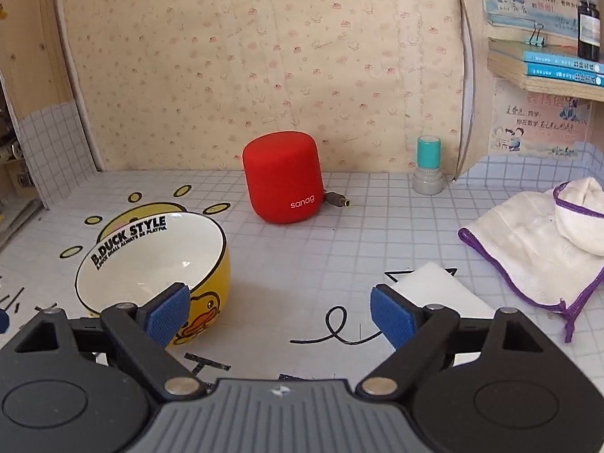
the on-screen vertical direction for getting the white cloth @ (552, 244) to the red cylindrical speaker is up
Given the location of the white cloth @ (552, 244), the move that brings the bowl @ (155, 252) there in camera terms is 14.2 inches right, 0.2 inches up and 1.4 inches back.
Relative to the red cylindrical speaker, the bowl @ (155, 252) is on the left in the image.
